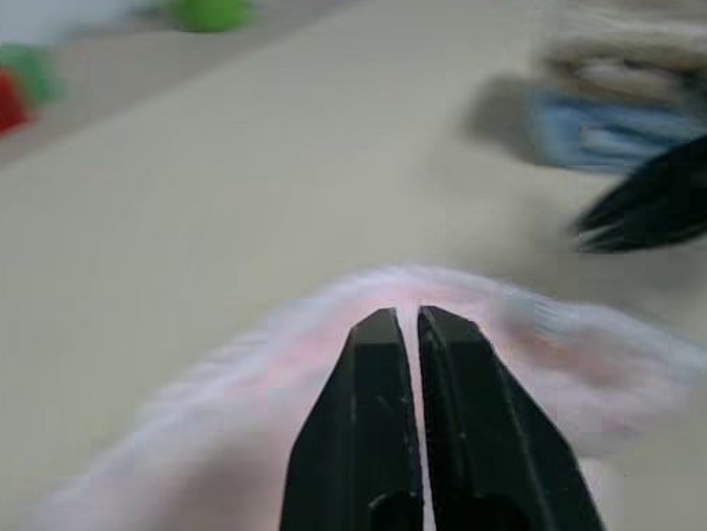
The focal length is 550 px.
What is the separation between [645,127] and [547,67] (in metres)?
0.069

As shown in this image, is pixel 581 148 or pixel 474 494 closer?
pixel 474 494

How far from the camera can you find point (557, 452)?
0.063m

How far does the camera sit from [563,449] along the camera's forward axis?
6.4cm

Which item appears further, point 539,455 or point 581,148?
point 581,148

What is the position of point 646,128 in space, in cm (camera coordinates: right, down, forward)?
(17.8, -8.3, 33.1)

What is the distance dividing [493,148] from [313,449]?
34.0 cm

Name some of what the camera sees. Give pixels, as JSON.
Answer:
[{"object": "pink cloth", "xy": [260, 416]}]

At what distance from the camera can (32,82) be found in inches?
17.36

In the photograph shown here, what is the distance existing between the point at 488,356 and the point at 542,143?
1.012 ft

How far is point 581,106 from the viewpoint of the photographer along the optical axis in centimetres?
34.3

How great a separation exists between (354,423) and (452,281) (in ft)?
0.560

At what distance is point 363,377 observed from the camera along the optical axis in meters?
0.073

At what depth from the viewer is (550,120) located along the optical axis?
0.349 m

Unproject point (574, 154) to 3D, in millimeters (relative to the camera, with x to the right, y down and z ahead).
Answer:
(139, -70, 346)

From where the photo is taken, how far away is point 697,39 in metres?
0.304

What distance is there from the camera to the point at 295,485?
0.061 metres

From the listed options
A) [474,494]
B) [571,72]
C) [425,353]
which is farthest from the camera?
[571,72]
